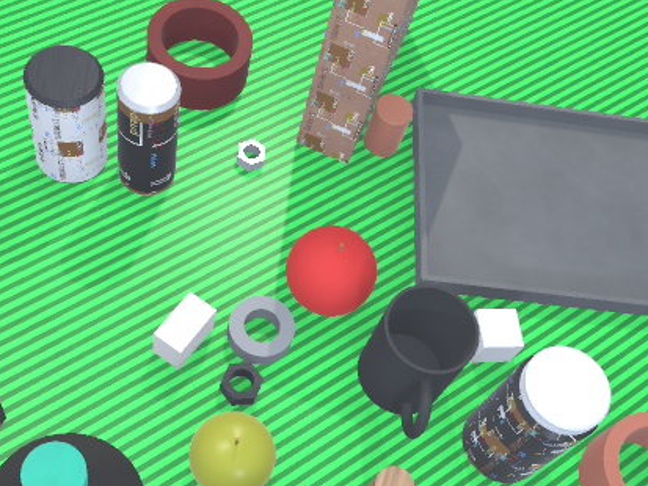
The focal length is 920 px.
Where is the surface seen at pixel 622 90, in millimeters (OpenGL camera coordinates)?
(328, 168, -1037)

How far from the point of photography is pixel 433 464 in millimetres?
783

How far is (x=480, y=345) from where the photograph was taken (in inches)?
32.04

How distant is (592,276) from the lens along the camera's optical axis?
35.60 inches

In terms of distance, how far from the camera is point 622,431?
77.8cm

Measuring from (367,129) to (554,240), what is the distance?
21.5cm

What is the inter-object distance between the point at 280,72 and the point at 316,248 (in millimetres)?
257

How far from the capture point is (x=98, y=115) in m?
0.785

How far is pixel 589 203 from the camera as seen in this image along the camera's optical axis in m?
0.948

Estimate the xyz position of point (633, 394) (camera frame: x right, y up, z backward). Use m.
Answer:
(0.284, -0.140, -0.852)

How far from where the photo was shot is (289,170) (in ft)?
2.966

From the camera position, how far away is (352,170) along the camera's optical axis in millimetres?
918

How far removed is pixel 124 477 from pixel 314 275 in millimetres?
325

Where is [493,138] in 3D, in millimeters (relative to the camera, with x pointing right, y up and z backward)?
(175, 108, -966)

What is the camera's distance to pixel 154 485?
73.0cm

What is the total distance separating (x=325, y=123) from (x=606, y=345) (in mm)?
338
